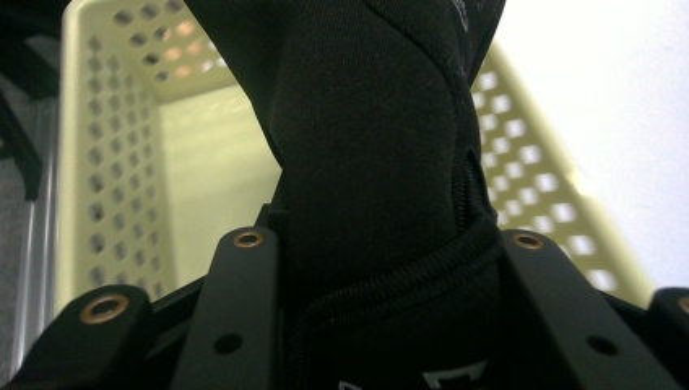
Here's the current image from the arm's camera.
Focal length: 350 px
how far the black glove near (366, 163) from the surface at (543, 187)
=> roughly 12 centimetres
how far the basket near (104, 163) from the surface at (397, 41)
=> roughly 17 centimetres
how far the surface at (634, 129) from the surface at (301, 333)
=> roughly 29 centimetres
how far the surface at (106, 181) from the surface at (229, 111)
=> roughly 11 centimetres
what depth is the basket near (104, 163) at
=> roughly 18 centimetres
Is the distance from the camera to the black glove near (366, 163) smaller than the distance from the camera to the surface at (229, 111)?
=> yes
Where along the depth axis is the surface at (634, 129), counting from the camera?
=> roughly 25 centimetres
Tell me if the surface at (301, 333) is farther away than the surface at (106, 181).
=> no
